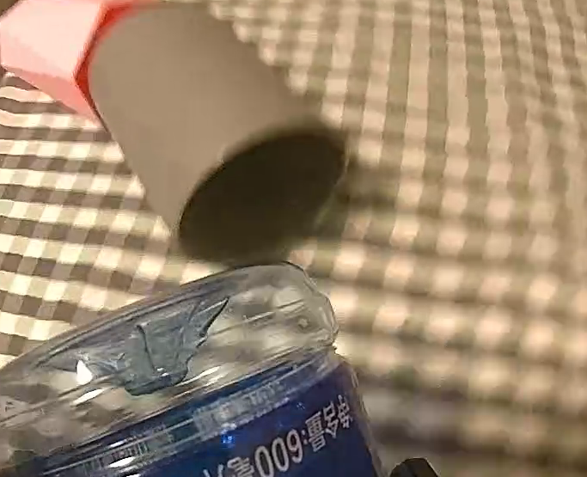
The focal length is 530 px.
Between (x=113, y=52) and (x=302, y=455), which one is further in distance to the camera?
(x=113, y=52)

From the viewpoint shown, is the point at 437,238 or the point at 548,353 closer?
the point at 548,353

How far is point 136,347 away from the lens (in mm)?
80

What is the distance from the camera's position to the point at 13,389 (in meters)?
0.079

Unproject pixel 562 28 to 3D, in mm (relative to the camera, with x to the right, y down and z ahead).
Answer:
(169, -135, 282)

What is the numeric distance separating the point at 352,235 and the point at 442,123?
3.09 inches

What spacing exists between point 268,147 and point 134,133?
0.198ft

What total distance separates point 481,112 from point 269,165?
11.2 cm

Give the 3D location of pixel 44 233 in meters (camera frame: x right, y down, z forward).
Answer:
(-0.117, -0.005, 0.232)

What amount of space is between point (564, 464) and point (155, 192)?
183mm

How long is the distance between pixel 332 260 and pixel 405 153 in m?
0.065

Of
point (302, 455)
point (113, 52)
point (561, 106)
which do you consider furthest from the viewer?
point (561, 106)

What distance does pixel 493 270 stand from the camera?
0.208 meters

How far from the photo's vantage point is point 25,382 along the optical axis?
7.9cm

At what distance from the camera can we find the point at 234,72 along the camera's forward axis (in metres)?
0.179

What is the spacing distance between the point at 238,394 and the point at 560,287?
174 mm

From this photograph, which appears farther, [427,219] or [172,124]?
[427,219]

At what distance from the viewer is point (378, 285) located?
0.686 feet

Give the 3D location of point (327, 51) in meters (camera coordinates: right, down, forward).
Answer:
(0.020, -0.102, 0.277)

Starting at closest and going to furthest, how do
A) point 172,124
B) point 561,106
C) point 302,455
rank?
point 302,455 < point 172,124 < point 561,106

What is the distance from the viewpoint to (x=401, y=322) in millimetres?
201

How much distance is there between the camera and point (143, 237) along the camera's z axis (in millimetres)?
227

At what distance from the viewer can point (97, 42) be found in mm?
214
